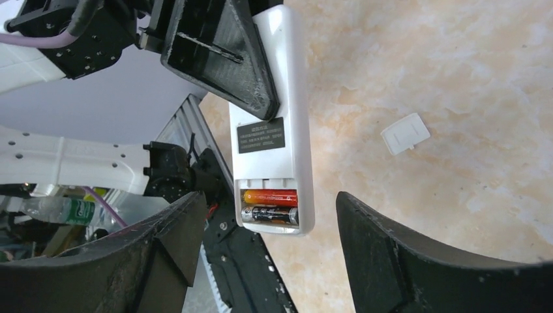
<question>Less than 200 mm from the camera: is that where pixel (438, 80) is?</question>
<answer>No.</answer>
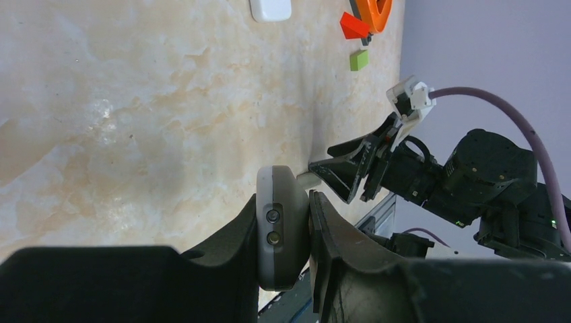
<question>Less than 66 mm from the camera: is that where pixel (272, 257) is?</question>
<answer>No.</answer>
